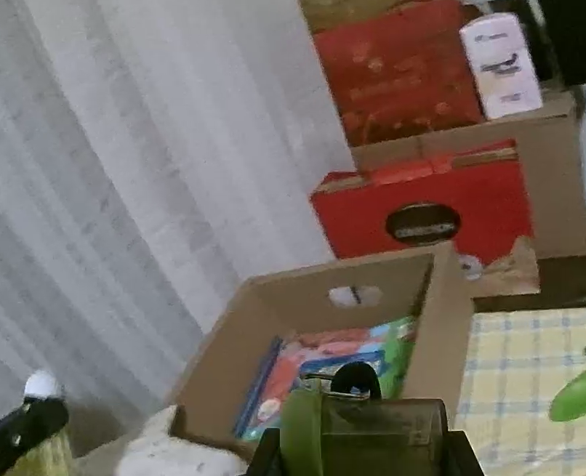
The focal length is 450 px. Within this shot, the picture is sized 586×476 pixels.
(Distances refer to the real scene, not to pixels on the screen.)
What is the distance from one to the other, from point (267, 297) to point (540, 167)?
0.458 metres

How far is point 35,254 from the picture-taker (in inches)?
17.08

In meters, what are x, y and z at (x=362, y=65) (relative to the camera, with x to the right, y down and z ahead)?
(0.100, -0.277, 0.671)

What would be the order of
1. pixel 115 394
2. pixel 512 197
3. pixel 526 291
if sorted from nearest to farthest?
pixel 115 394
pixel 512 197
pixel 526 291

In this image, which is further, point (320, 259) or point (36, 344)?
point (320, 259)

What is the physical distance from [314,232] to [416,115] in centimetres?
26.2

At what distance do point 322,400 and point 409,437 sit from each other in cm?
2.4

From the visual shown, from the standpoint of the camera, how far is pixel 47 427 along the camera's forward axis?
195 mm

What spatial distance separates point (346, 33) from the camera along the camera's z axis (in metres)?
0.659

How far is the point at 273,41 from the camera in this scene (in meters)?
0.629

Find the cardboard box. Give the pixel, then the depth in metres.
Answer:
[446, 307], 0.332 metres

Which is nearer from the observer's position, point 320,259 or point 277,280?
point 277,280

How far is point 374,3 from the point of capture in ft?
2.040

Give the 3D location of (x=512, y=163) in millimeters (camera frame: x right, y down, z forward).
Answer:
(289, -111, 550)

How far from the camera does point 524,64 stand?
23.11 inches

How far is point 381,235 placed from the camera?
0.697 metres

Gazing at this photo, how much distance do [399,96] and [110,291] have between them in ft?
1.649

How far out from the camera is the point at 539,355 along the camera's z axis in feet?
1.102
